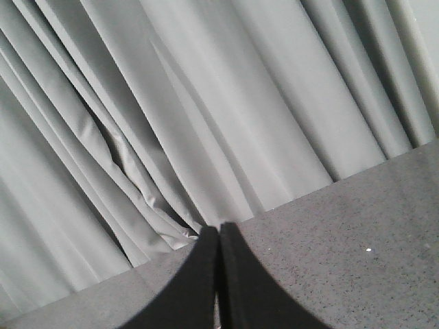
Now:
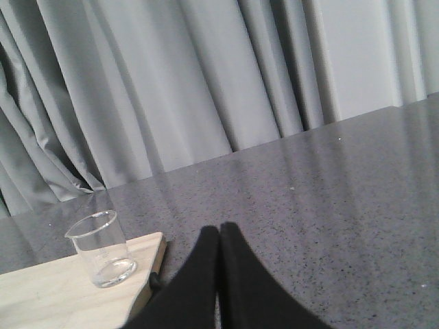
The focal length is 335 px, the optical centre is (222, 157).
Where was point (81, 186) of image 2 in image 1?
[189, 234]
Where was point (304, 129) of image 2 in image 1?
[413, 146]
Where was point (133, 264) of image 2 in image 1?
out of view
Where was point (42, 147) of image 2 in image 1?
[151, 205]
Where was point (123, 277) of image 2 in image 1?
out of view
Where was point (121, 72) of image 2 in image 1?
[207, 122]
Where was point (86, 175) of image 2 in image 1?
[192, 224]
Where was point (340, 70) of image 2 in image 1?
out of view
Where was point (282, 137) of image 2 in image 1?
[388, 159]
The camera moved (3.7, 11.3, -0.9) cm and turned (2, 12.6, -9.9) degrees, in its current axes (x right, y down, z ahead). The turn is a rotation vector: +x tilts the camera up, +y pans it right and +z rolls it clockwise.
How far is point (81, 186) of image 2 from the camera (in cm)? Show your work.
Match in image 1: (189, 234)
Lens distortion: small
With the camera's turn undone = (189, 234) rotated by (-2, -12.6, 9.9) degrees = (96, 237)
Disparity in y = 237 − 186 = 51 px
Pixels from centre = 237 − 157 = 80 px
Depth = (focal length × move down − pixels from centre × move ahead) / disparity = (335 × 11.3 − 80 × (-0.9)) / 51 = (3785.5 − (-72)) / 51 = 3857.5 / 51 = 75.6 cm
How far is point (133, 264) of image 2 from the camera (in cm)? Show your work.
Match in image 1: out of view, so can't triangulate
Depth ≈ 35.5 cm
